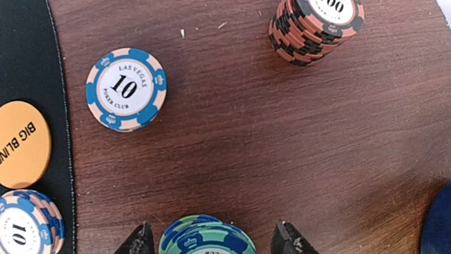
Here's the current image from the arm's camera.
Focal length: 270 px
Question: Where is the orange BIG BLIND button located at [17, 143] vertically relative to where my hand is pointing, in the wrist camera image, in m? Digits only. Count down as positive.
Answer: -0.016

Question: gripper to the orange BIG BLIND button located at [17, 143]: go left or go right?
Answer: left

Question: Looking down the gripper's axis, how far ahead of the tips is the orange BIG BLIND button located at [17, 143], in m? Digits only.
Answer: 0.033

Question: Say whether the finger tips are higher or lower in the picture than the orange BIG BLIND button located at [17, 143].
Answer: lower

